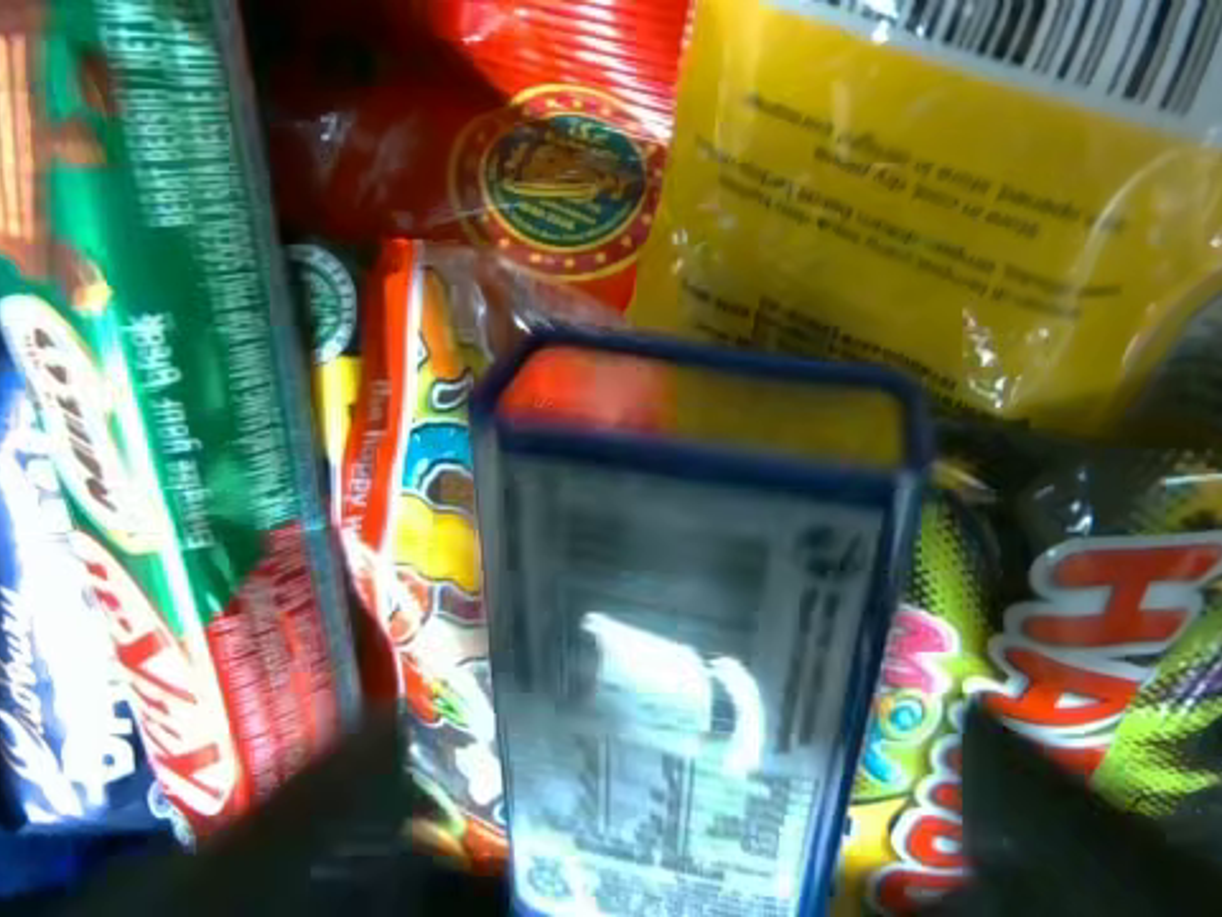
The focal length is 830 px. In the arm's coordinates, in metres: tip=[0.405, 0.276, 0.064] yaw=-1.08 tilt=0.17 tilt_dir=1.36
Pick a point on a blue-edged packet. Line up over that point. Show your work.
Blue-edged packet: at (678, 635)
Spot straight below the gripper: (668, 758)
Gap right in the picture ≈ 0.002 m
Gap up in the picture ≈ 0.026 m
Picture right, in the arm's axes = (cos(yaw), sin(yaw)) = (cos(-1.08), sin(-1.08)) = (0.471, -0.882)
Picture up, in the arm's axes = (-sin(yaw), cos(yaw)) = (0.882, 0.471)
Move = gap right × picture right + gap up × picture up = 0.002 × (0.471, -0.882) + 0.026 × (0.882, 0.471) = (0.024, 0.010) m
Target = tip + move = (0.405, 0.276) + (0.024, 0.010) = (0.429, 0.286) m
Length of the move = √(0.024² + 0.010²) = 0.026 m
Lined up before the move (within 0.02 m)? 0.026 ≥ 0.02, so no
